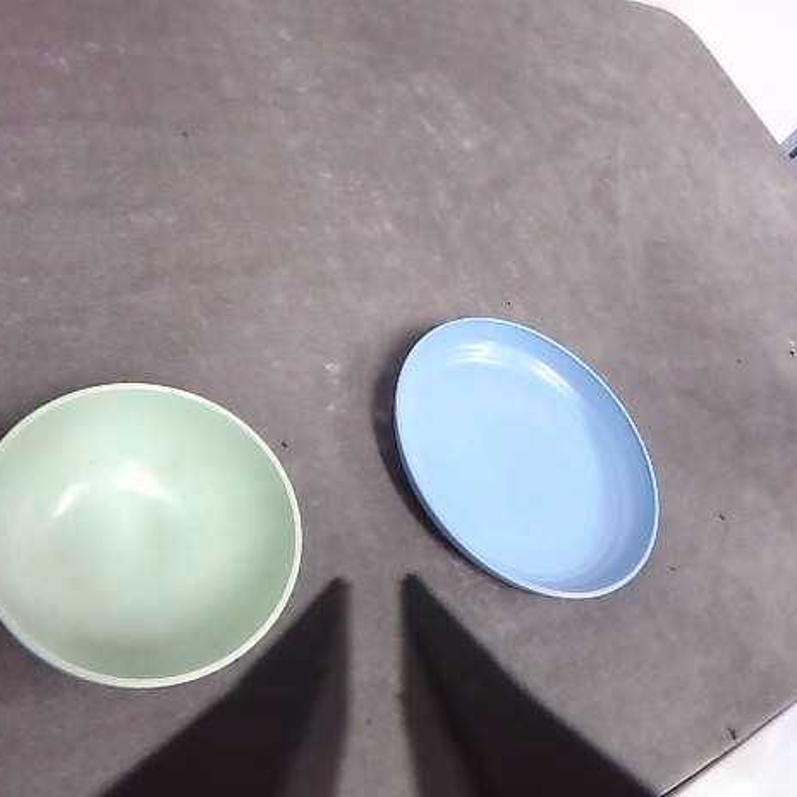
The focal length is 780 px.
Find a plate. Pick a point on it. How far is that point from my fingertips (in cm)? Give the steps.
Where the fingertips would meet: pixel (383, 600), depth ≈ 12.3 cm
Plate: pixel (526, 462), depth ≈ 51.9 cm
Forward = object depth - fingertip depth = 51.9 - 12.3 = 39.6 cm
Right of the fingertips ≈ 9.8 cm
Down from the fingertips ≈ 0.3 cm
Distance = √(forward² + right² + down²) = √(39.6² + 9.8² + 0.3²) = 40.8 cm
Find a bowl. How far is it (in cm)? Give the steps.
Position in the image: (136, 533)
Edge pixels: (135, 383), (135, 686)
Apparent size = 686 - 383 = 303 px
Physical size ≈ 13.5 cm
Distance from the camera = focal length · physical size / apparent size = 780 · 13.5 / 303 = 34.8 cm
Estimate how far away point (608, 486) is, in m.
0.538
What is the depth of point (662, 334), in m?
0.678
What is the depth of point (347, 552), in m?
0.430
